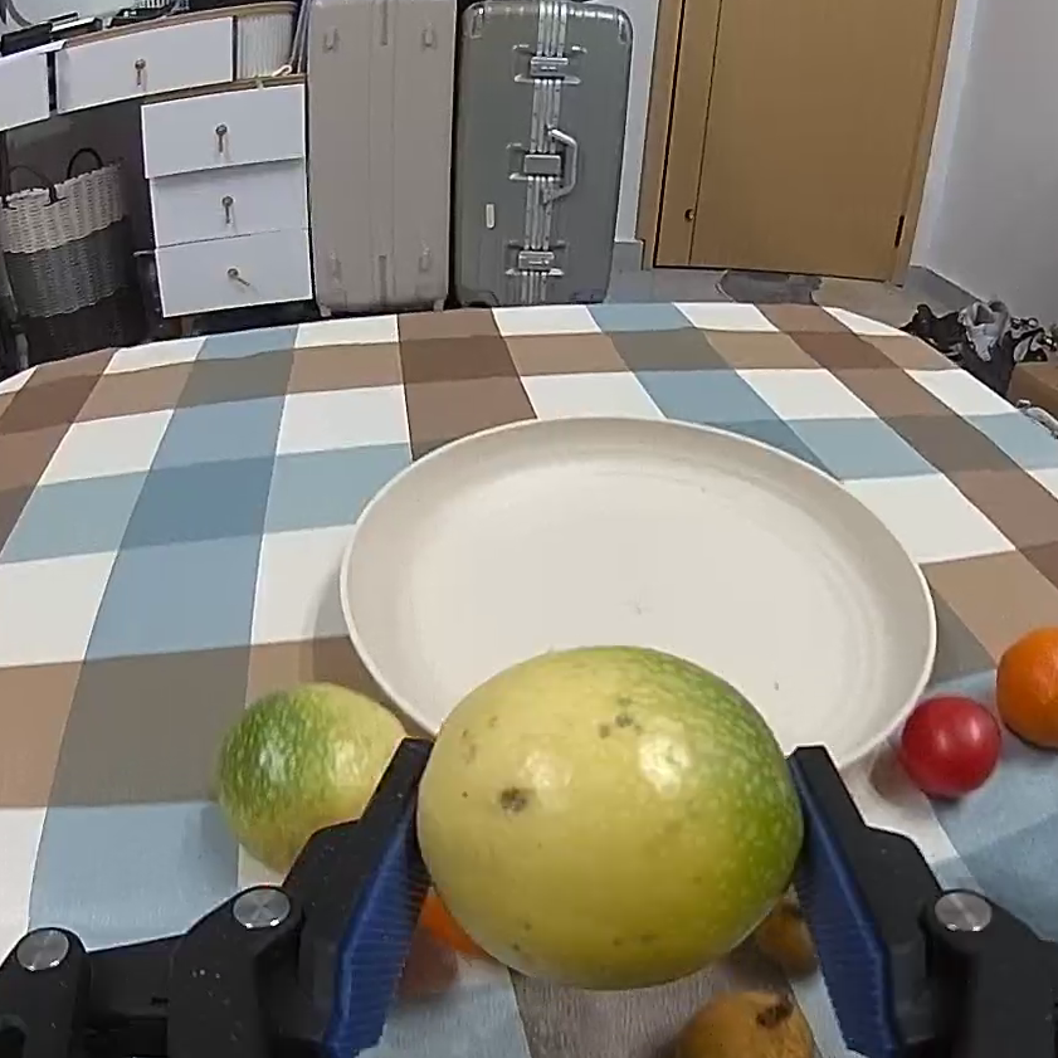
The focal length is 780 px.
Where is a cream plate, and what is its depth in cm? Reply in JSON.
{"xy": [523, 539], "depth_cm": 29.4}
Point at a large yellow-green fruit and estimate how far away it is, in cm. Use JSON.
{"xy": [608, 812], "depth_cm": 8.3}
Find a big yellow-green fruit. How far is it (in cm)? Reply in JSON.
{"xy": [307, 755], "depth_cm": 15.8}
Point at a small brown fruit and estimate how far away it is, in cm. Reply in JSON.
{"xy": [747, 1044], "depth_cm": 13.2}
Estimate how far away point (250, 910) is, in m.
0.074
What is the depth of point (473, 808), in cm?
8.7
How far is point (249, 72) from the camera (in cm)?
119.3
